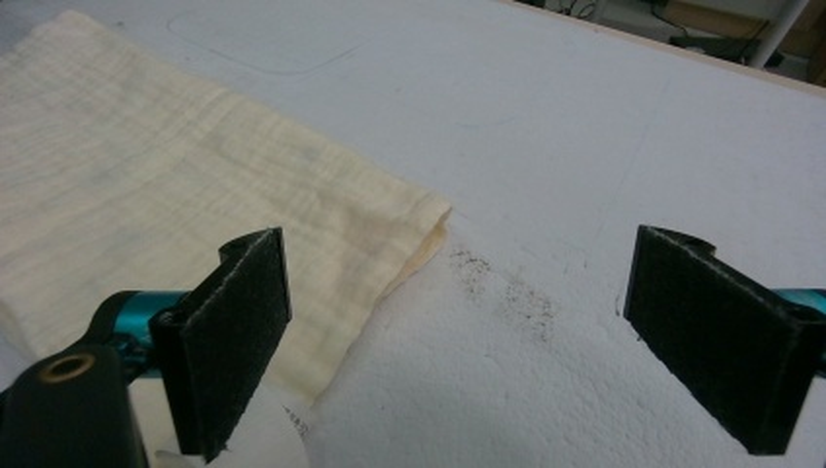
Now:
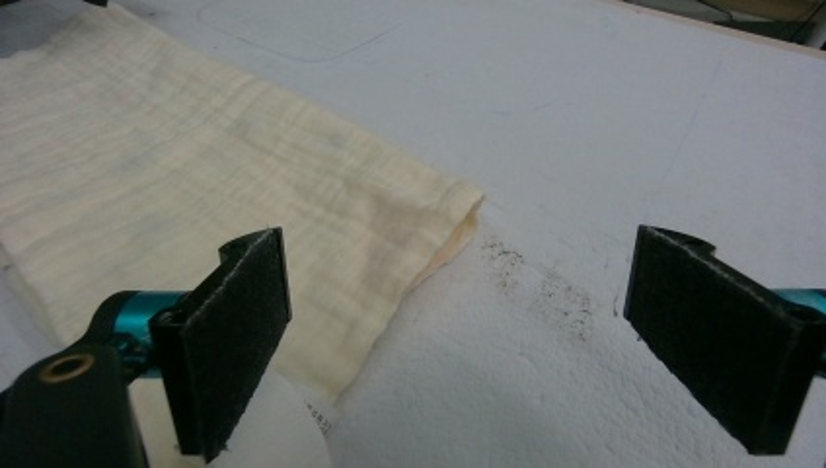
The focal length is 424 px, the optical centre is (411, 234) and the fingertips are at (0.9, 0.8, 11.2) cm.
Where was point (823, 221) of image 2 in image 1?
[757, 228]
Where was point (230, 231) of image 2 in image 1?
[206, 243]
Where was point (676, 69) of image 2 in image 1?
[631, 86]
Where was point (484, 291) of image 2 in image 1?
[452, 297]
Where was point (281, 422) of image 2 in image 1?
[259, 426]
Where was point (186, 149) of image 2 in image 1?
[159, 161]
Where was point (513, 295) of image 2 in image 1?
[479, 300]
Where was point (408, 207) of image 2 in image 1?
[380, 218]
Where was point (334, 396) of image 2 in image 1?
[310, 400]
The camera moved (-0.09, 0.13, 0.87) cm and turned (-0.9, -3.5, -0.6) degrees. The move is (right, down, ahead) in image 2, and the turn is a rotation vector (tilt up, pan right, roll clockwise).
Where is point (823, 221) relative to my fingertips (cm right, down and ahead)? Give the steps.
Same point in image 1: (757, 228)
Lens distortion: small
Corrected for the turn = (757, 228) rotated by (0.9, 3.5, 0.6) degrees = (803, 225)
Shift in x = 803 − 823 = -20 px
Pixels from centre = 803 − 411 = 392 px
Depth = (focal length × move right − pixels from centre × move ahead) ÷ shift = (424 × (-0.09) − 392 × 0.87) ÷ (-20) = (-38.16 − 341.04) ÷ (-20) = -379.2 ÷ (-20) = 19.0 cm
Right of the camera = (x − centre x) × depth ÷ focal length = (823 − 411) × 19.0 ÷ 424 = 18.5 cm
Down from the camera = (y − centre y) × depth ÷ focal length = (221 − 234) × 19.0 ÷ 424 = -0.6 cm
Offset = (right, down, depth) − fingertips = (18.5, -0.6, 19.0) − (0.9, 0.8, 11.2) = (17.6, -1.4, 7.8) cm
Between the fingers? no
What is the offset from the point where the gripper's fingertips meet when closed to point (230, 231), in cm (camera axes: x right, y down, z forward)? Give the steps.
Same point in image 1: (206, 243)
Lens distortion: small
Corrected for the turn = (206, 243) rotated by (0.9, 3.5, 0.6) degrees = (237, 234)
Shift in x = 237 − 230 = 7 px, too small to triangulate
Estimated depth ≈ 17.7 cm
Right of the camera = (x − centre x) × depth ÷ focal length = (230 − 411) × 17.7 ÷ 424 = -7.6 cm
Down from the camera = (y − centre y) × depth ÷ focal length = (231 − 234) × 17.7 ÷ 424 = -0.1 cm
Offset = (right, down, depth) − fingertips = (-7.6, -0.1, 17.7) − (0.9, 0.8, 11.2) = (-8.5, -0.9, 6.5) cm
Between the fingers? no
